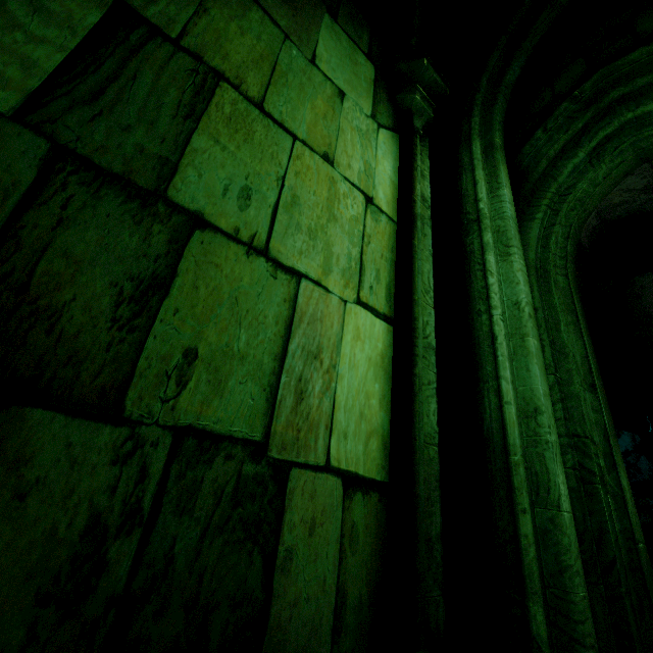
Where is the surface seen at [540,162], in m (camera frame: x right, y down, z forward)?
(1.65, -1.27, 2.52)

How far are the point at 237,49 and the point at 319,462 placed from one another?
1817 mm

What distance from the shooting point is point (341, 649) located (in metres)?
1.01

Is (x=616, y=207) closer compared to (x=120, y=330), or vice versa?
(x=120, y=330)

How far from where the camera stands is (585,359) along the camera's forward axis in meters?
2.10

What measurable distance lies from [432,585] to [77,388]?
55.3 inches

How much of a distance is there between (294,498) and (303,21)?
251 centimetres

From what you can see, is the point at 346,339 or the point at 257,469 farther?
the point at 346,339

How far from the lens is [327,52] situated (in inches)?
79.0

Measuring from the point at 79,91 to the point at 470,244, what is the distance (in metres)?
2.00

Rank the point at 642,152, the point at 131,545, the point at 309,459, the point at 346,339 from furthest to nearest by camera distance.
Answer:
the point at 642,152
the point at 346,339
the point at 309,459
the point at 131,545

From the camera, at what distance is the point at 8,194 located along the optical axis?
803 millimetres

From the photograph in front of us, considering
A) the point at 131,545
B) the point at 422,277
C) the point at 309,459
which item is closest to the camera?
the point at 131,545

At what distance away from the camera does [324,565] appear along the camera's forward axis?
41.6 inches

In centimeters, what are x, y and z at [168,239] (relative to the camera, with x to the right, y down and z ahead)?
(-50, -28, 103)

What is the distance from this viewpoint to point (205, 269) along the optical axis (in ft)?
3.55

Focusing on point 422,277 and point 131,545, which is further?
point 422,277

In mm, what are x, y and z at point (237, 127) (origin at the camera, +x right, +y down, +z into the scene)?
(-370, -827, 1354)

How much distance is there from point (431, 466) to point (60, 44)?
2.01m

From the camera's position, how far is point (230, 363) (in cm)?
104

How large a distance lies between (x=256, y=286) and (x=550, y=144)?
2727 millimetres

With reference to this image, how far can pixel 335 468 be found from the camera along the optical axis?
1.19 metres

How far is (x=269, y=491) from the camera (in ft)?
3.31
